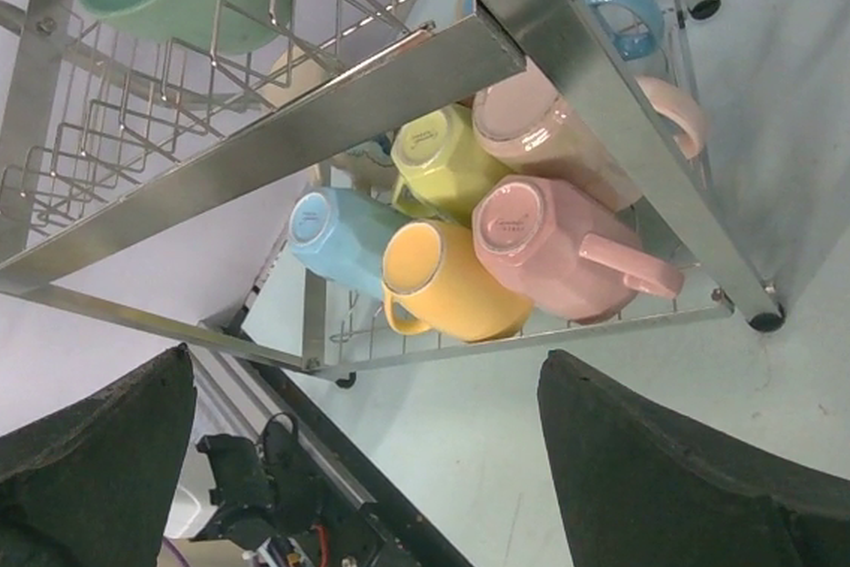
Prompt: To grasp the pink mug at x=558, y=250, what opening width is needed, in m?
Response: 0.07 meters

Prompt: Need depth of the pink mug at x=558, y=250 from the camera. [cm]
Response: 38 centimeters

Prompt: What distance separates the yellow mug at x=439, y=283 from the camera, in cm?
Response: 43 centimeters

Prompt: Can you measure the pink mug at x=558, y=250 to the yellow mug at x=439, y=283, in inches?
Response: 3 inches

